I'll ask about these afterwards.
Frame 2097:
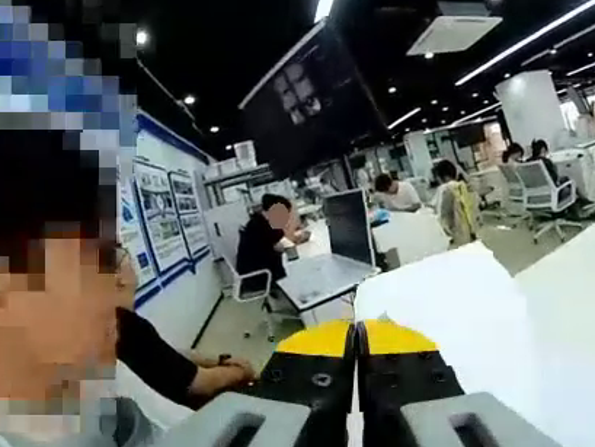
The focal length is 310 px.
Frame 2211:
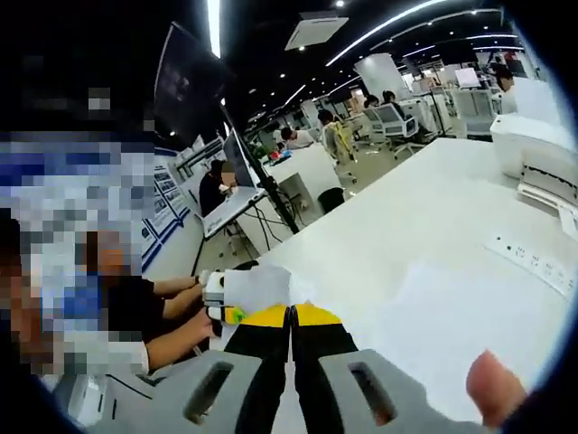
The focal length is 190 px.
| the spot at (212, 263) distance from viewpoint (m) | 2.58 |
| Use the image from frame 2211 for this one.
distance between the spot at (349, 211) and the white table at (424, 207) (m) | 0.23 |
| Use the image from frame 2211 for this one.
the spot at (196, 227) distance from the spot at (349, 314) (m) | 4.06 |
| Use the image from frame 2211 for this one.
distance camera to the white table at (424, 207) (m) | 0.38 |
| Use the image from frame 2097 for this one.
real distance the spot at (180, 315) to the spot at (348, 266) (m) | 2.41 |
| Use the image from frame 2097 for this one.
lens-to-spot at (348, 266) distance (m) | 0.98 |
